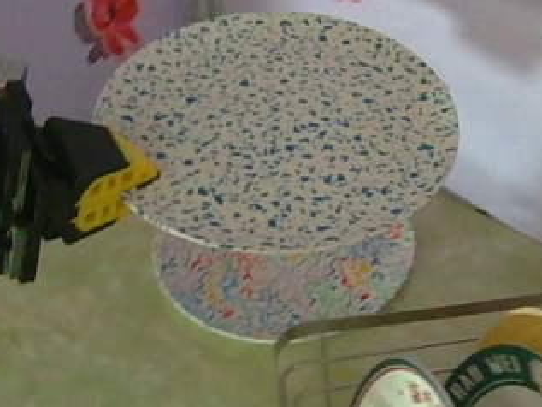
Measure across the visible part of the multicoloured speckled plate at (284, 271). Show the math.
Real size ≈ 21.9 cm
Edge pixels: (163, 288), (406, 279)
Size in the image = √((406 - 163)² + (288 - 279)²) = 243 px
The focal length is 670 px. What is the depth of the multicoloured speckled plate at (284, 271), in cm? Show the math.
Depth = focal length × real size / size in the image = 670 × 21.9 / 243 = 60.4 cm
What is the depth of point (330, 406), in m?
0.524
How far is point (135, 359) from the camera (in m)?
0.559
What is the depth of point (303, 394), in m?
0.486
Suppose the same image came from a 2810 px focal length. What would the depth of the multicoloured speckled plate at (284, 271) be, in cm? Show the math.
Depth = focal length × real size / size in the image = 2810 × 21.9 / 243 = 253.2 cm
